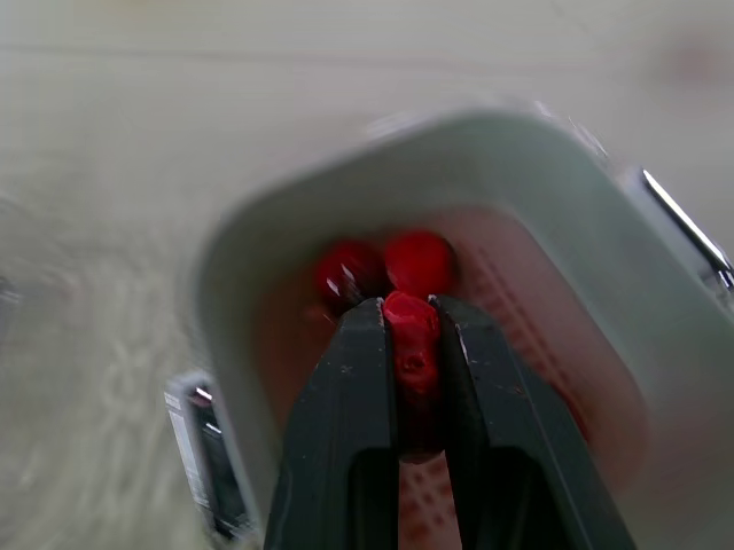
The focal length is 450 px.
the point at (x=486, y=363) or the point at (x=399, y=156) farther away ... the point at (x=399, y=156)
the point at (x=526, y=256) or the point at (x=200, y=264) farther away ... the point at (x=526, y=256)
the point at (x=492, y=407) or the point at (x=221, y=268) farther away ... the point at (x=221, y=268)
